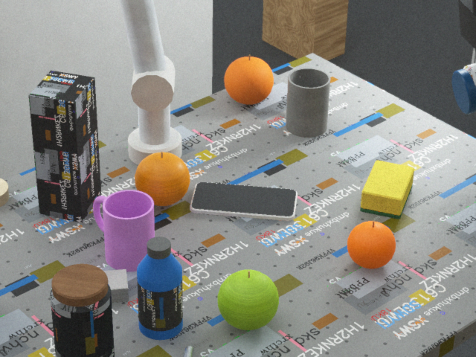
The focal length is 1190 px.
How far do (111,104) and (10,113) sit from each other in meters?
0.235

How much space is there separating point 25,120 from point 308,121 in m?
0.579

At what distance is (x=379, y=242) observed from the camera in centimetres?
163.8

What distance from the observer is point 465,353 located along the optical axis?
2.517 meters

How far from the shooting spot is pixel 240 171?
1.876 meters

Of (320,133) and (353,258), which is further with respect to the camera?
(320,133)

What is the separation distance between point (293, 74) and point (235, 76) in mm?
106

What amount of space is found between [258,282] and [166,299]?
120 mm

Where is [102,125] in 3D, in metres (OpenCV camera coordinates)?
(-0.268, -0.105, 2.356)

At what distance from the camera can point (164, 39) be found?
93.19 inches

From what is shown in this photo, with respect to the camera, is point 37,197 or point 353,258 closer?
point 353,258

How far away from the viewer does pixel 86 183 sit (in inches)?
68.59

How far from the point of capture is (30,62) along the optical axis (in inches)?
85.35

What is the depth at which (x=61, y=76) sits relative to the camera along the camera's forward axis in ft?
5.574

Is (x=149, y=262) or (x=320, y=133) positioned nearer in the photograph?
(x=149, y=262)

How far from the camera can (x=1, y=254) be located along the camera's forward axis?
5.538ft

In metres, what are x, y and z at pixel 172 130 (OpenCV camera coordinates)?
(-0.104, -0.077, 1.907)

